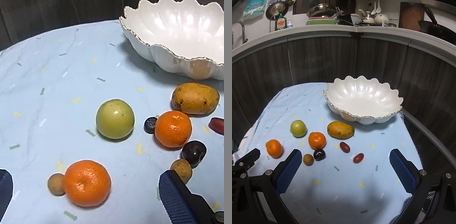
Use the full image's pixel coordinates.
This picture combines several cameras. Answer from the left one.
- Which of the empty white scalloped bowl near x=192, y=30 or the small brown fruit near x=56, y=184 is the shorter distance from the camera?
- the small brown fruit
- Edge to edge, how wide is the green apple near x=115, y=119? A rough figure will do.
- around 5 centimetres
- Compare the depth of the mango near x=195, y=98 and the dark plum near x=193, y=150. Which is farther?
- the mango
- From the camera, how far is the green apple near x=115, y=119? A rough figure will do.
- around 26 centimetres
